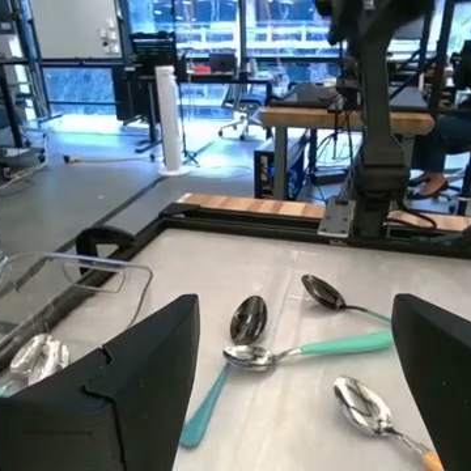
Prompt: Are your fingers closer to the black spoon located at (x=321, y=289) or the teal-handled spoon located at (x=254, y=359)?
Response: teal-handled spoon

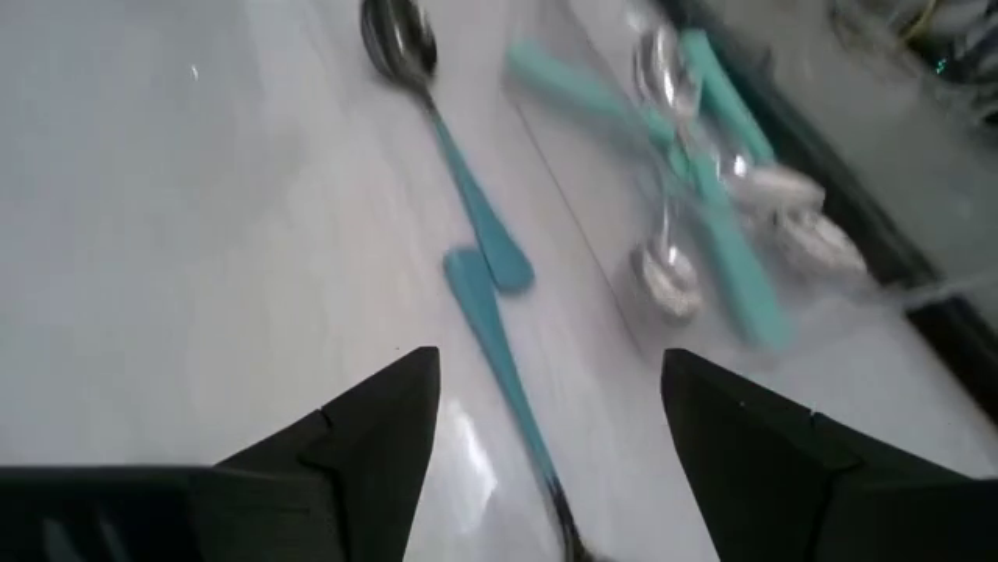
Prompt: Are your fingers closer to the teal handle located at (x=465, y=270) or the silver spoon located at (x=399, y=44)?
Response: teal handle

